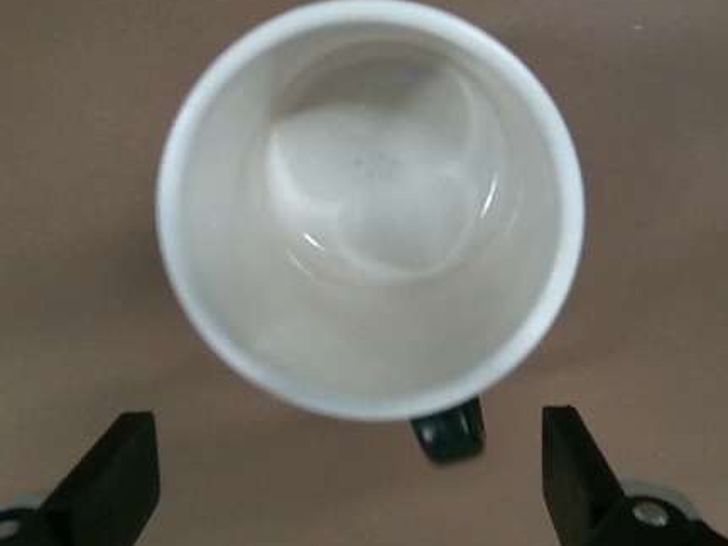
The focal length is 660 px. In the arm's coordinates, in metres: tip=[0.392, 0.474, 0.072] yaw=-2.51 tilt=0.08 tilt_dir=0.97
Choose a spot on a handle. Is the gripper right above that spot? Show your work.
Handle: at (450, 435)
Where the gripper would land: (372, 342)
Error right in the picture ≈ 0.025 m
Error up in the picture ≈ -0.018 m
Picture right, in the arm's axes = (cos(yaw), sin(yaw)) = (cos(-2.51), sin(-2.51)) = (-0.807, -0.590)
Picture up, in the arm's axes = (-sin(yaw), cos(yaw)) = (0.590, -0.807)
Move = error right × picture right + error up × picture up = 0.025 × (-0.807, -0.590) + (-0.018) × (0.590, -0.807) = (-0.031, 0.000) m
Goal = tip + move = (0.392, 0.474) + (-0.031, 0.000) = (0.361, 0.474) m
Distance to move = √((-0.031)² + 0.000²) = 0.031 m
Lined up (within 0.02 m)? 0.031 ≥ 0.02, so no
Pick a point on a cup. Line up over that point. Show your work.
Cup: at (370, 186)
Where the gripper would land: (372, 342)
Error right in the picture ≈ 0.000 m
Error up in the picture ≈ 0.049 m
Picture right, in the arm's axes = (cos(yaw), sin(yaw)) = (cos(-2.51), sin(-2.51)) = (-0.807, -0.590)
Picture up, in the arm's axes = (-sin(yaw), cos(yaw)) = (0.590, -0.807)
Move = error right × picture right + error up × picture up = 0.000 × (-0.807, -0.590) + 0.049 × (0.590, -0.807) = (0.029, -0.040) m
Goal = tip + move = (0.392, 0.474) + (0.029, -0.040) = (0.421, 0.434) m
Distance to move = √(0.029² + (-0.040)²) = 0.049 m
Lined up to begin with (within 0.02 m)? 0.049 ≥ 0.02, so no
